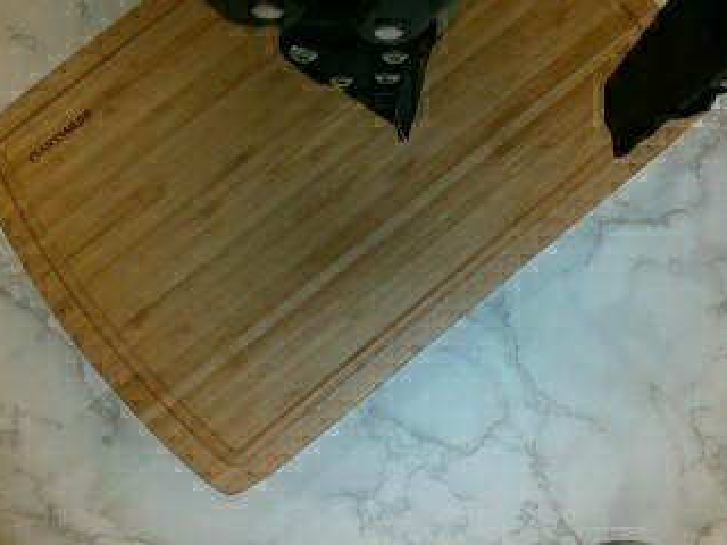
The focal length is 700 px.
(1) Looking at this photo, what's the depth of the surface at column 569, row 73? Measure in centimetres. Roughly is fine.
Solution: 44
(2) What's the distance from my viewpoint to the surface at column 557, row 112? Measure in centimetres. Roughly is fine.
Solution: 44
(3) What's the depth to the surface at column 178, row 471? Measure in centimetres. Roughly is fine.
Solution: 44
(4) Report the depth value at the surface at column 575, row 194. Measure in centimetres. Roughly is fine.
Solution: 44
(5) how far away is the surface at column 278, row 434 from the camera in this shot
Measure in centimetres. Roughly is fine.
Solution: 42
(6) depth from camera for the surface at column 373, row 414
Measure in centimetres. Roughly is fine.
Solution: 44
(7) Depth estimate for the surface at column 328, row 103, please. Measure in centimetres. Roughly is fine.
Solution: 45
